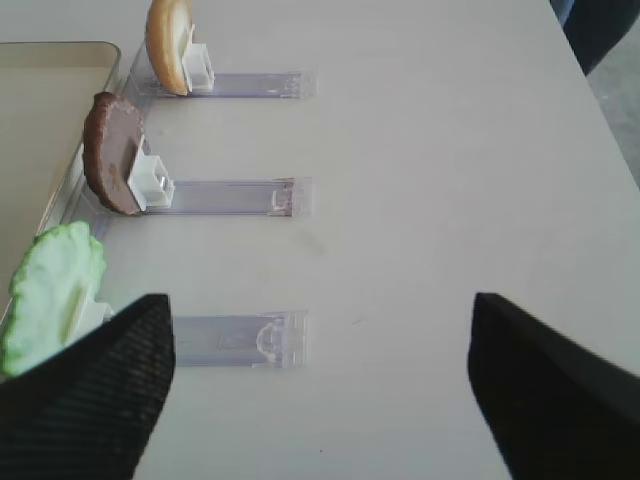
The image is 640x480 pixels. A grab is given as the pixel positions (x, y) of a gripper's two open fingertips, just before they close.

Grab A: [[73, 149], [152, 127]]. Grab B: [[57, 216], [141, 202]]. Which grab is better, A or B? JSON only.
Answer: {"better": "A", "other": "misses"}

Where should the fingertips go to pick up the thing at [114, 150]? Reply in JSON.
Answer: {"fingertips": [[74, 141], [151, 142]]}

